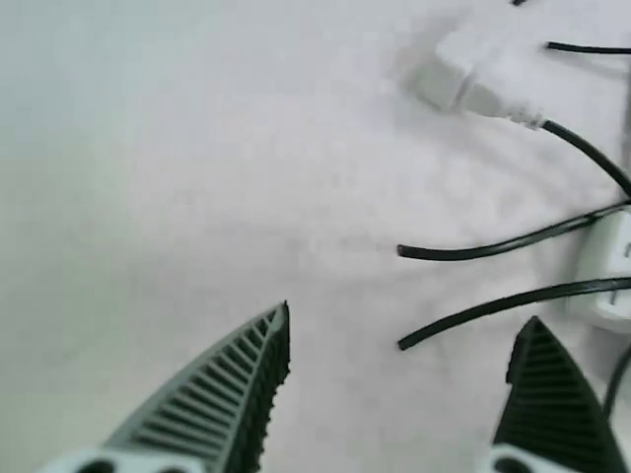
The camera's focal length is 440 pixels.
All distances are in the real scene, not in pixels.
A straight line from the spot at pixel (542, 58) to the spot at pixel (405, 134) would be 3.2 inches long.
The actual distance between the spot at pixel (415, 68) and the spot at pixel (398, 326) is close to 5.2 inches.
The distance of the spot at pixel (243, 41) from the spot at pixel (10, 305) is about 6.8 inches.
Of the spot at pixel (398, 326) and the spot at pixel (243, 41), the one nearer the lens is the spot at pixel (398, 326).
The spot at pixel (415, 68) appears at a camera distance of 9.0 inches.
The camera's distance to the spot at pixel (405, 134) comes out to 8.7 inches.
